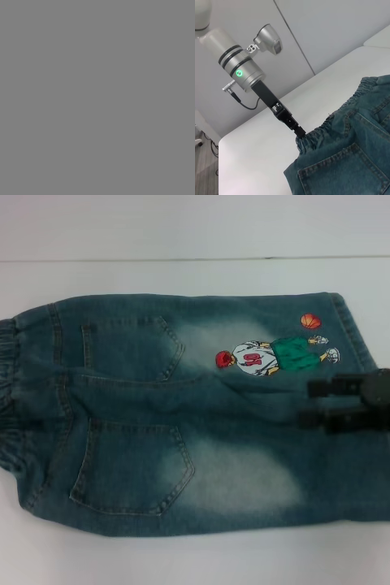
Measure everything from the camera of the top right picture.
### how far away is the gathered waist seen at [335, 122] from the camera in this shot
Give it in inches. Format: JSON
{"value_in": 18.9}

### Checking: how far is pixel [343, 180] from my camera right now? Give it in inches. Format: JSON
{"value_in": 15.0}

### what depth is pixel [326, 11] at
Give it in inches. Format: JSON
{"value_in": 32.0}

